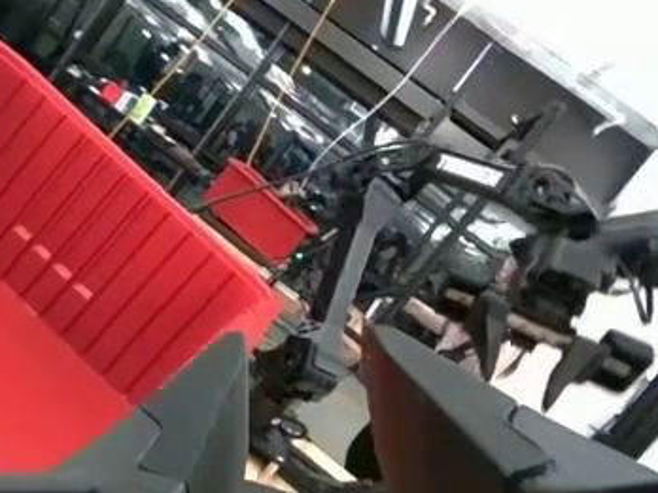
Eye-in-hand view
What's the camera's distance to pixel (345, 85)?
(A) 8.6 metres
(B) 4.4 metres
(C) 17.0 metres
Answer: B
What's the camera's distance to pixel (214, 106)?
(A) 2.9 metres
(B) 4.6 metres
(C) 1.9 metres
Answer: B
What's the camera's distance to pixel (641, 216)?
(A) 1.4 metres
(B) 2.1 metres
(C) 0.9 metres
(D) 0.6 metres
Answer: D
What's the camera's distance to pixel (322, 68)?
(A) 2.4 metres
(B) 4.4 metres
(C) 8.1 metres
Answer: B
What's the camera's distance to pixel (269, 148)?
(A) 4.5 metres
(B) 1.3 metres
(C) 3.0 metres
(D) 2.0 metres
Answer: A
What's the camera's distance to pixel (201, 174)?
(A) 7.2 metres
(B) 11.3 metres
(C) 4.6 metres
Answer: C
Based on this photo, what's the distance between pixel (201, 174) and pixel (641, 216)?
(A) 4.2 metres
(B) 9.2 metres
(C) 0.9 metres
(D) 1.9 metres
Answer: A
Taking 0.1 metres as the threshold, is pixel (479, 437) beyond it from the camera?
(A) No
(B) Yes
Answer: A
